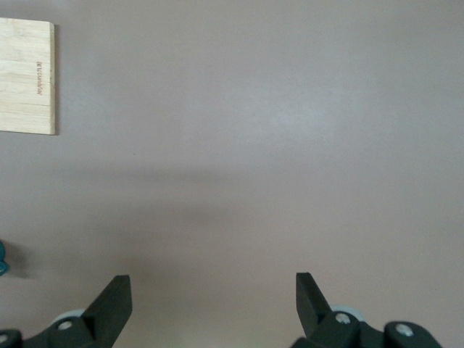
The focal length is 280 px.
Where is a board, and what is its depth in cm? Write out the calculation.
Position in the image: (26, 40)
Endpoints: (27, 20), (27, 132)
Apparent size = 132 - 20 = 112 px
Real size ≈ 23.4 cm
Depth = focal length * real size / apparent size = 280 * 23.4 / 112 = 58.5 cm
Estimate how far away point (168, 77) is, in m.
0.614
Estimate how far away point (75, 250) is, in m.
0.675
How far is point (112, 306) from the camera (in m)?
0.130
